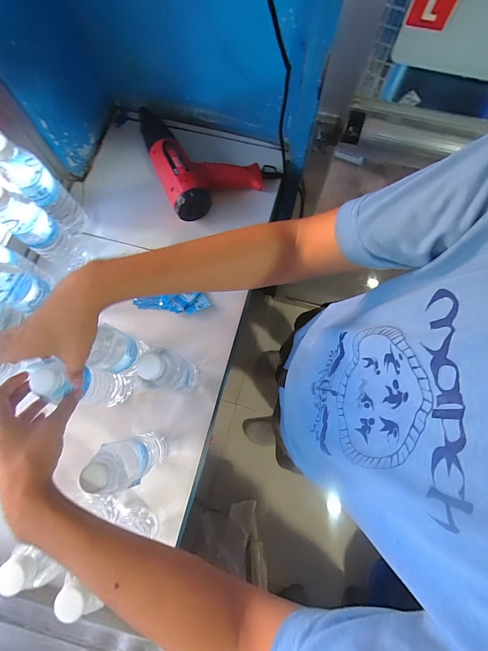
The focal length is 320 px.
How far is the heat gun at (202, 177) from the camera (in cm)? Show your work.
Endpoints: (139, 120), (263, 183)
True size ≈ 28.4 cm
Size in pixels = √((263 − 139)² + (183 − 120)²) = 139 px
Depth = focal length × true size ÷ size in pixels = 320 × 28.4 ÷ 139 = 65.4 cm
